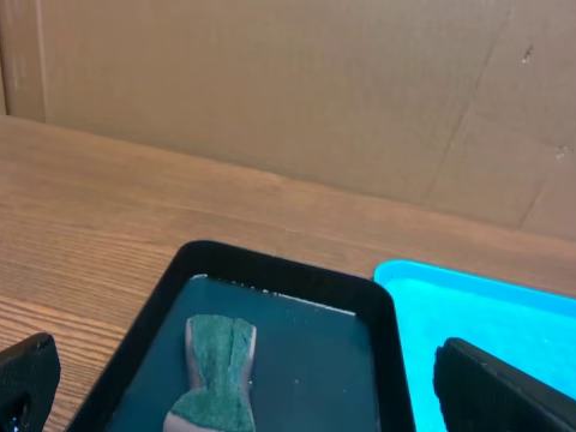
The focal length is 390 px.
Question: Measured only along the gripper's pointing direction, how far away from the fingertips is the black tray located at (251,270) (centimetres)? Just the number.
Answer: 23.0

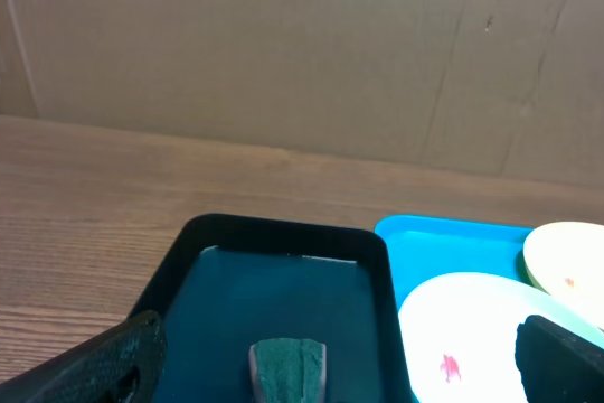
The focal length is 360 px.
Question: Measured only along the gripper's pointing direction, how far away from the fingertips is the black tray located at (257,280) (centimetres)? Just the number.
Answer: 19.6

